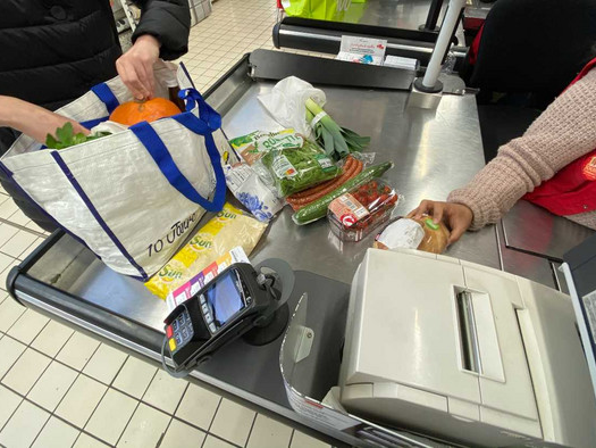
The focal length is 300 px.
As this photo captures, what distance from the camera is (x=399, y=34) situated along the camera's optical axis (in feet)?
4.73

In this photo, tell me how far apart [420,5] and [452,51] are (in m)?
1.17

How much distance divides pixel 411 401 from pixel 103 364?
1468mm

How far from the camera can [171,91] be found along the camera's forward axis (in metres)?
0.90

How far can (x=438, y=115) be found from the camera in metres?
1.16

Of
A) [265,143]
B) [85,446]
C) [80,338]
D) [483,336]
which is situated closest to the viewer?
[483,336]

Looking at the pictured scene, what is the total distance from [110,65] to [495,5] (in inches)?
60.0

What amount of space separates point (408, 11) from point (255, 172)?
2.12 meters

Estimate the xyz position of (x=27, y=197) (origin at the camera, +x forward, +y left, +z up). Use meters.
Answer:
(0.59, 0.52, 0.05)

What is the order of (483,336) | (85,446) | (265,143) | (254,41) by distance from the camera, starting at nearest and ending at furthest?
(483,336)
(265,143)
(85,446)
(254,41)

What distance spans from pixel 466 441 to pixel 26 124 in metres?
0.96

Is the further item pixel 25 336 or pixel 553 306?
pixel 25 336

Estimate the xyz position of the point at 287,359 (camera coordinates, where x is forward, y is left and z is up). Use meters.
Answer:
(0.42, 0.01, -0.19)

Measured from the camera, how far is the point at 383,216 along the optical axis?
82 centimetres

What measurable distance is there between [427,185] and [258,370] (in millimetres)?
721

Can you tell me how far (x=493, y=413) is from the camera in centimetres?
35

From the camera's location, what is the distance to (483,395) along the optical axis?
0.36 meters

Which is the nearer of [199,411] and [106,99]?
[106,99]

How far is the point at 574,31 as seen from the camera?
130 cm

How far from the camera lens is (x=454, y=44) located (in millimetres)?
1481

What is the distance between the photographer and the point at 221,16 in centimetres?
386

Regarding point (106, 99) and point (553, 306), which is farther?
point (106, 99)

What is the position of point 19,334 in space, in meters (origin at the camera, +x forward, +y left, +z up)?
(1.45, 1.31, -0.52)
